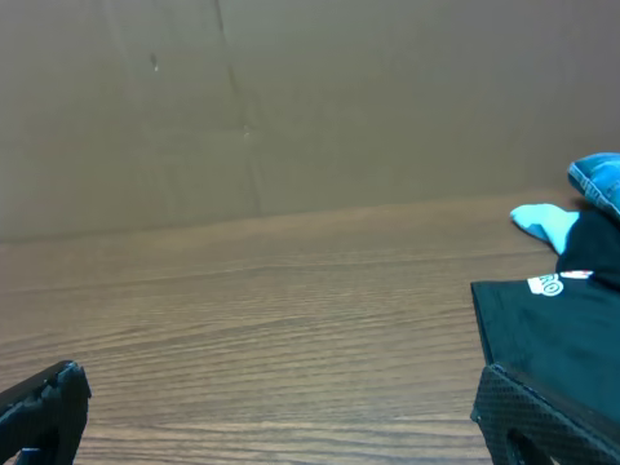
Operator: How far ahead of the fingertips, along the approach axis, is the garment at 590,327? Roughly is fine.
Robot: About 8 inches
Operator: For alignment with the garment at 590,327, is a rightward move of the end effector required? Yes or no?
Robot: Yes
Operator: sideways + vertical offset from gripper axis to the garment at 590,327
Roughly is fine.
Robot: Right: 9 inches; down: 5 inches
